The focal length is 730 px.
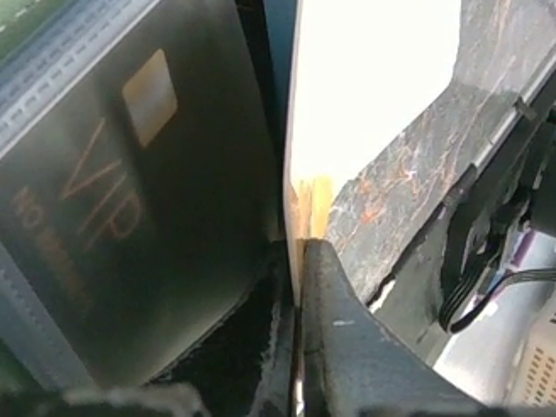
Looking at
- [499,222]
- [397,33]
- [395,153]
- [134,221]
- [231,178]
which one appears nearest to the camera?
[134,221]

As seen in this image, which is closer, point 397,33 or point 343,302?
point 343,302

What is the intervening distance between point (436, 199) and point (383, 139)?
0.110 metres

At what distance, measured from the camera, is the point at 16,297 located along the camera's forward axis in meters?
0.094

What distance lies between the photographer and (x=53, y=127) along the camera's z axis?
0.288 ft

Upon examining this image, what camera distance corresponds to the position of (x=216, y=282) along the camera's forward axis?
0.139m

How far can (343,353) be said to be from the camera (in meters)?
0.089

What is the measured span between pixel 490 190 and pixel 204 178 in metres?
0.222

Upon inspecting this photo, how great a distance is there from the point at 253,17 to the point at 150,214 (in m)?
0.037

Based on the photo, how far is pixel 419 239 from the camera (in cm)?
28.0

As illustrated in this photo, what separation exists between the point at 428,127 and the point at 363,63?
8.6 centimetres

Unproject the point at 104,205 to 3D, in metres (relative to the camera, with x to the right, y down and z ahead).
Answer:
(-0.024, 0.000, 0.102)

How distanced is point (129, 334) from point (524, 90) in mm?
274

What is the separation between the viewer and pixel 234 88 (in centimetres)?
12.1

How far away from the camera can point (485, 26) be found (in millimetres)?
250

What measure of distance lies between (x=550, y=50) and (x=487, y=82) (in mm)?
102

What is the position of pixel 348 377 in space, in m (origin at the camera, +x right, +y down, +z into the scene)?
(0.008, 0.018, 0.081)

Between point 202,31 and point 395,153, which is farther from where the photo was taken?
point 395,153

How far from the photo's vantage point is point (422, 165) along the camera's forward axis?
0.246 metres

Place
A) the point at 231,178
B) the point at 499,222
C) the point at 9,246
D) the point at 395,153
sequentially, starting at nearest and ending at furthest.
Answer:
the point at 9,246 → the point at 231,178 → the point at 395,153 → the point at 499,222

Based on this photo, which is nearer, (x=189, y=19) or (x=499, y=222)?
(x=189, y=19)

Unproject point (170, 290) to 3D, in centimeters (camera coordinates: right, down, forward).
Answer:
(-1.8, 1.4, 12.6)

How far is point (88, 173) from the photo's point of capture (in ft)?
0.318
